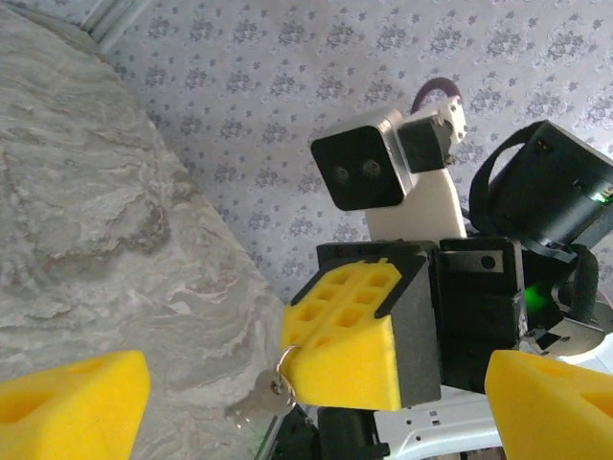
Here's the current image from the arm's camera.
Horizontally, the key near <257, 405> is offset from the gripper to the left.
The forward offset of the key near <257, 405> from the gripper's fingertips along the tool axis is 23 millimetres.
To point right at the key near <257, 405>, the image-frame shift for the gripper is down.
